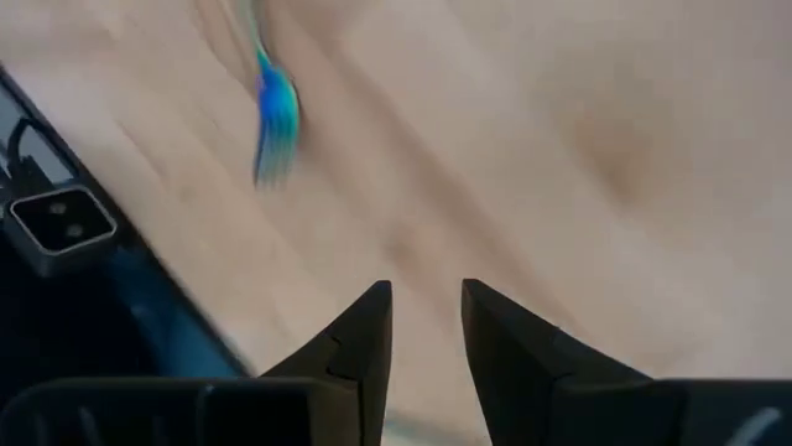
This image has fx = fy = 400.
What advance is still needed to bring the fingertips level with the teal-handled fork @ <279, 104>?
~3.9 inches.
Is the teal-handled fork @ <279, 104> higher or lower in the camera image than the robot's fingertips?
Higher.
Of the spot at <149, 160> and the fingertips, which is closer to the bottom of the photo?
The fingertips.
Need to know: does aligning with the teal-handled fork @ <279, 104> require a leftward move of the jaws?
Yes.
